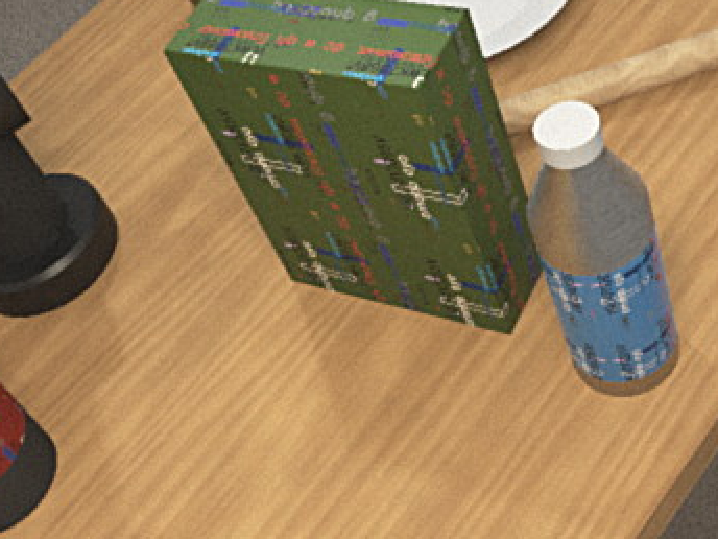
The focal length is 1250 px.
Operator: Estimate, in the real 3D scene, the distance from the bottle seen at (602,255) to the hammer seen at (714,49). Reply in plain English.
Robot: approx 26.6 cm
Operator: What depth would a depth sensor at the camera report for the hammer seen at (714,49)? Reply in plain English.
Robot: 78.3 cm or so.
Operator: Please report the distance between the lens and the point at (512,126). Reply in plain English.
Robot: Maybe 80.3 cm.
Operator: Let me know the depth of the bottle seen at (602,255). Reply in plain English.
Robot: It's about 58.3 cm away.
